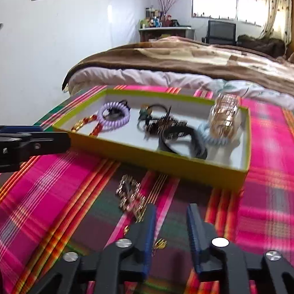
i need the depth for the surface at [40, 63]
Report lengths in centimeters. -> Around 116.9 cm.
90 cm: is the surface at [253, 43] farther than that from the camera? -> yes
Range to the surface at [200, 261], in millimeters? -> 62 mm, roughly.
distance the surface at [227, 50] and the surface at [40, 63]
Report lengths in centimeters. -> Somewhere around 168.9 cm.
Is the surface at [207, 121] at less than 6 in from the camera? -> no
